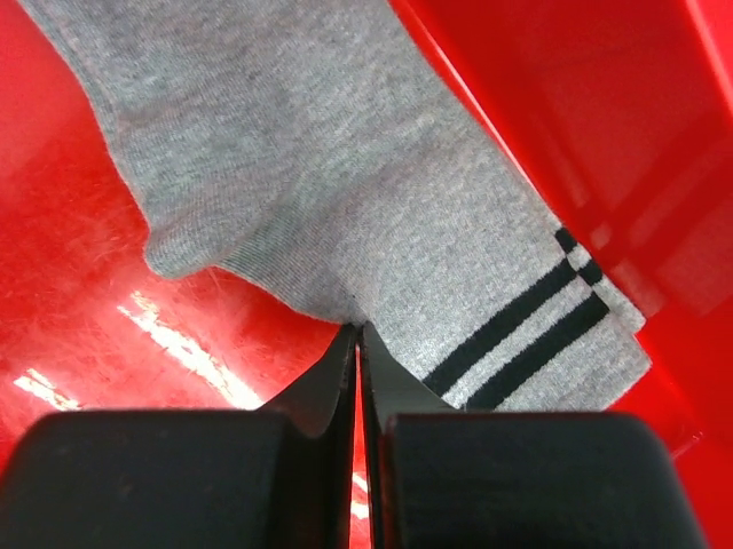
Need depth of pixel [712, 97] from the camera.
The depth is 90 mm.
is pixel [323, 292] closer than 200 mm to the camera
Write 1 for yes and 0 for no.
1
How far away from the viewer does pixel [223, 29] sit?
The depth is 122 mm.
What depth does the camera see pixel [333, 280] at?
142 mm from the camera.
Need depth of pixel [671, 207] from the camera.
Looks like 122 mm.
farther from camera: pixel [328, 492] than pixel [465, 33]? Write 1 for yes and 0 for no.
0
